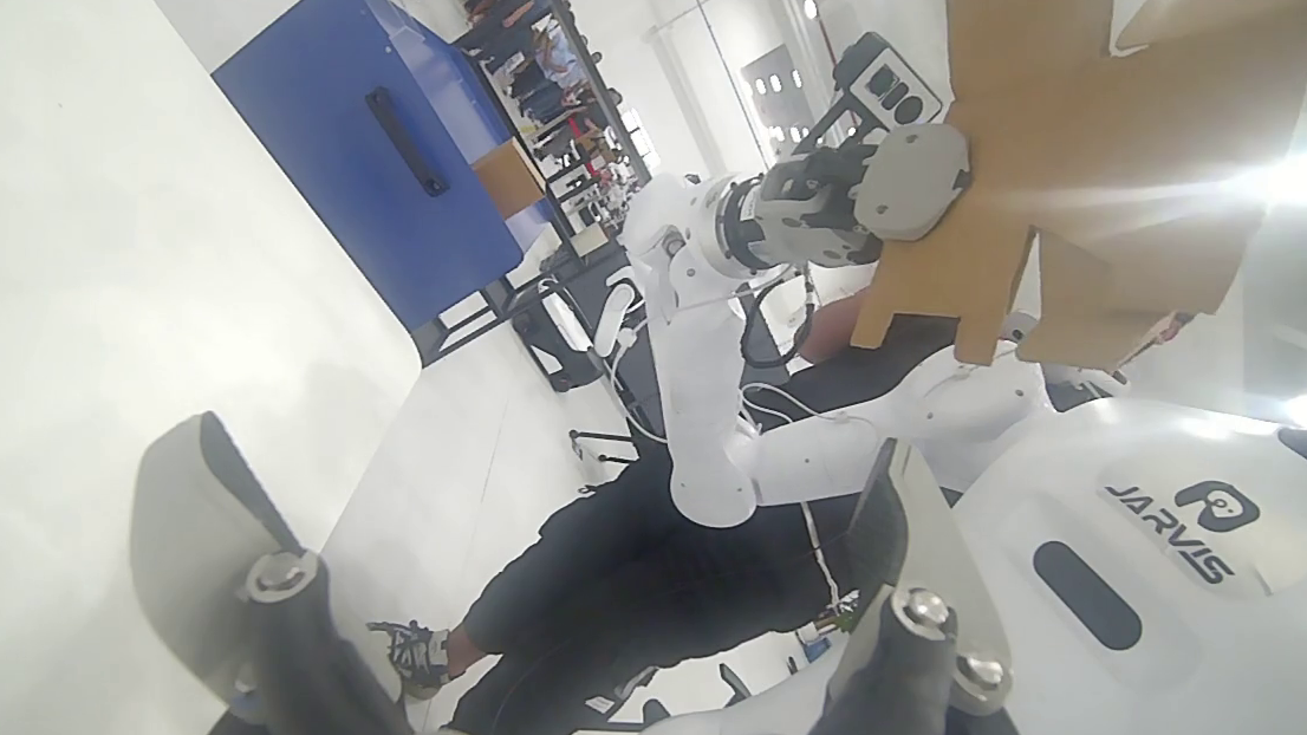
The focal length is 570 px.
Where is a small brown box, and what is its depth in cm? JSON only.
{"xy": [506, 169], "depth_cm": 79.1}
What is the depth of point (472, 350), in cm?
279.1
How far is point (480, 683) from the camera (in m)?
1.136
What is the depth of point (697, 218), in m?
0.408
